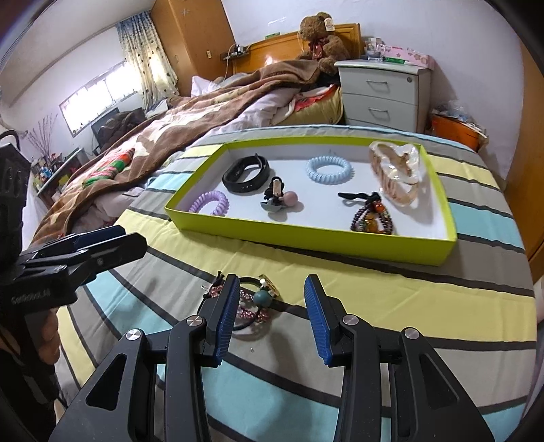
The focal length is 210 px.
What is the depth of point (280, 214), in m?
0.207
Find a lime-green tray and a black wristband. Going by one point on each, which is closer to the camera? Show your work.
Lime-green tray: at (390, 247), depth ≈ 13.2 cm
Black wristband: at (237, 169), depth ≈ 26.5 cm
Comparison: 13.2 < 26.5
Answer: lime-green tray
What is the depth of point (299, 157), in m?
0.271
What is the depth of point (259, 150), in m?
0.287
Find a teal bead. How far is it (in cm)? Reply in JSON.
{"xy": [261, 298], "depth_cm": 13.9}
